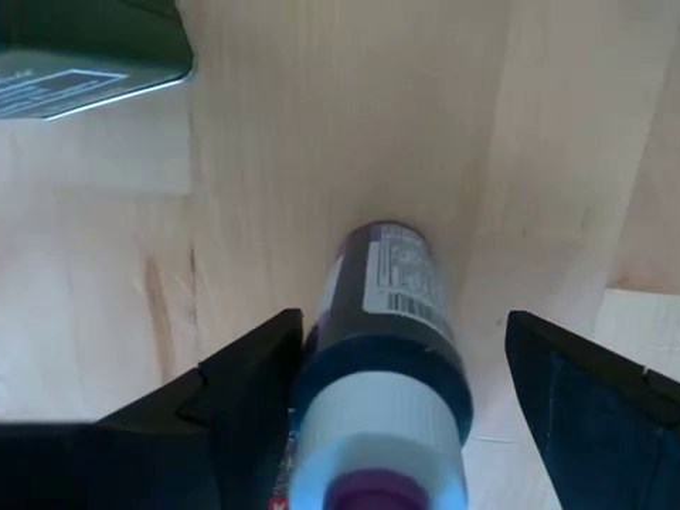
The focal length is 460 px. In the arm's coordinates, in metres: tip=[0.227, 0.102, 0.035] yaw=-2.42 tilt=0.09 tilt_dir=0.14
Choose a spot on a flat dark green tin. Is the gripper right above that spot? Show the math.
Flat dark green tin: at (43, 57)
Where the gripper would land: (412, 331)
Error right in the picture ≈ -0.067 m
Error up in the picture ≈ 0.059 m
Picture right, in the arm's axes = (cos(yaw), sin(yaw)) = (cos(-2.42), sin(-2.42)) = (-0.751, -0.661)
Picture up, in the arm's axes = (-sin(yaw), cos(yaw)) = (0.661, -0.751)
Move = error right * picture right + error up * picture up = -0.067 * (-0.751, -0.661) + 0.059 * (0.661, -0.751) = (0.089, 0.000) m
Goal = tip + move = (0.227, 0.102) + (0.089, 0.000) = (0.316, 0.102) m
Distance to move = sqrt(0.089^2 + 0.000^2) = 0.089 m
Lined up (within 0.02 m)? 0.089 >= 0.02, so no
